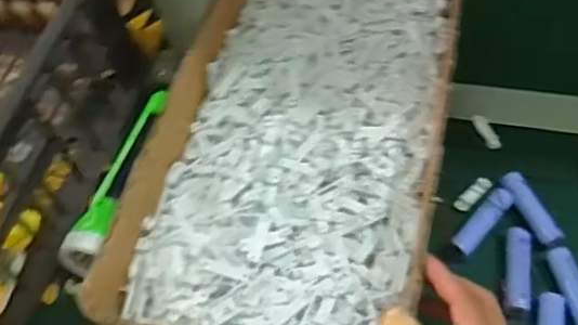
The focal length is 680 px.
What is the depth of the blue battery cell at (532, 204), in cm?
53.3
